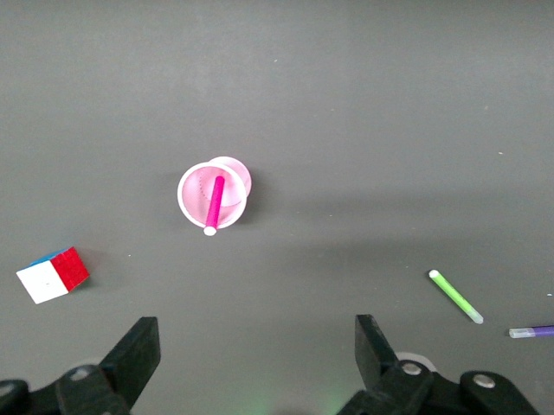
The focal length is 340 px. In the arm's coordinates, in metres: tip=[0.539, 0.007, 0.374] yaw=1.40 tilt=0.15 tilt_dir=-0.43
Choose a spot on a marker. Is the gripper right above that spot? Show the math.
Marker: at (214, 203)
Where the gripper would land: (282, 193)
Offset right in the picture ~ -0.089 m
Offset up in the picture ~ 0.005 m (measured parallel to the ground, though from here the point appears below the landing spot)
Picture right, in the arm's axes = (cos(yaw), sin(yaw)) = (cos(1.40), sin(1.40)) = (0.170, 0.985)
Picture up, in the arm's axes = (-sin(yaw), cos(yaw)) = (-0.985, 0.170)
Move = offset right * picture right + offset up * picture up = -0.089 * (0.170, 0.985) + 0.005 * (-0.985, 0.170) = (-0.020, -0.087) m
Goal = tip + move = (0.539, 0.007) + (-0.020, -0.087) = (0.519, -0.080) m
Length of the move = sqrt((-0.020)**2 + (-0.087)**2) = 0.089 m
Lined up (within 0.02 m)? 0.089 >= 0.02, so no
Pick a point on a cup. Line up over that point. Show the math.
Cup: at (191, 194)
Where the gripper would land: (282, 193)
Offset right in the picture ~ -0.127 m
Offset up in the picture ~ 0.013 m
Picture right, in the arm's axes = (cos(yaw), sin(yaw)) = (cos(1.40), sin(1.40)) = (0.170, 0.985)
Picture up, in the arm's axes = (-sin(yaw), cos(yaw)) = (-0.985, 0.170)
Move = offset right * picture right + offset up * picture up = -0.127 * (0.170, 0.985) + 0.013 * (-0.985, 0.170) = (-0.034, -0.123) m
Goal = tip + move = (0.539, 0.007) + (-0.034, -0.123) = (0.505, -0.116) m
Length of the move = sqrt((-0.034)**2 + (-0.123)**2) = 0.128 m
Lined up to begin with (within 0.02 m)? 0.128 >= 0.02, so no
